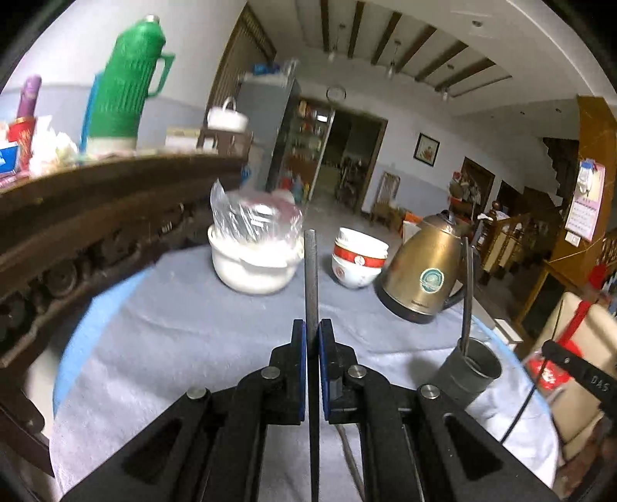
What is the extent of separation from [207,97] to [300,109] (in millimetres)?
2694

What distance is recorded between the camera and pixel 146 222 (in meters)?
0.372

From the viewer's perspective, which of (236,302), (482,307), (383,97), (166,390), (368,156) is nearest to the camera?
(166,390)

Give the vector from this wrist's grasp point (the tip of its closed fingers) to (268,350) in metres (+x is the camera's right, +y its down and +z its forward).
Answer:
(-0.052, 0.079, 0.172)

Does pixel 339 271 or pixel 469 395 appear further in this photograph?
pixel 339 271

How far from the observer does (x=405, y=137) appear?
387.5cm

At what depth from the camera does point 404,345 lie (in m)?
0.381

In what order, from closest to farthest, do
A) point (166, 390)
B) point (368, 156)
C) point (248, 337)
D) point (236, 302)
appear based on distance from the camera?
point (166, 390)
point (248, 337)
point (236, 302)
point (368, 156)

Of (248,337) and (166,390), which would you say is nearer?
(166,390)

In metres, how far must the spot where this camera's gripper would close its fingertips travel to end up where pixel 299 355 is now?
0.034

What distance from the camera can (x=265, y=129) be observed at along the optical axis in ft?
7.894

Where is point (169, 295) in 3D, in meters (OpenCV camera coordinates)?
(-0.221, 0.049, 0.331)

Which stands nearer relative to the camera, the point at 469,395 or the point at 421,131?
the point at 469,395

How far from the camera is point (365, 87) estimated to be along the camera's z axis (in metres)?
3.494

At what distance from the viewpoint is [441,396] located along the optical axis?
0.210ft

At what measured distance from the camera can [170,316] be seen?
0.968ft

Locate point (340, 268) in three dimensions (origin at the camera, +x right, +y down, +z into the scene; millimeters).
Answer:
(67, 6, 490)

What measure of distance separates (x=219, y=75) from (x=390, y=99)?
331.5cm

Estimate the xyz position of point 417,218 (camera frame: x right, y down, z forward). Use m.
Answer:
(2.036, -0.860, 4.021)

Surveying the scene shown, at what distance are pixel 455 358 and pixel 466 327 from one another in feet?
0.141

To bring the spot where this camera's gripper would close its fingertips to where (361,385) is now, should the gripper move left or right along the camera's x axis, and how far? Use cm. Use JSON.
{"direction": "right", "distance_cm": 1.9}

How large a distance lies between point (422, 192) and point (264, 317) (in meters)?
4.844

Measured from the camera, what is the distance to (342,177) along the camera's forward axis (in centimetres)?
473.2

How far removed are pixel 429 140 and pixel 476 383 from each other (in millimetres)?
4999

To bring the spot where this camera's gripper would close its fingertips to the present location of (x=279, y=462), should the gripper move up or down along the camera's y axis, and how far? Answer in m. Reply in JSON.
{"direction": "down", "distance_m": 0.152}

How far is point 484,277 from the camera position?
102.33 inches

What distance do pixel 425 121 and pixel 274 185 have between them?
129.33 inches
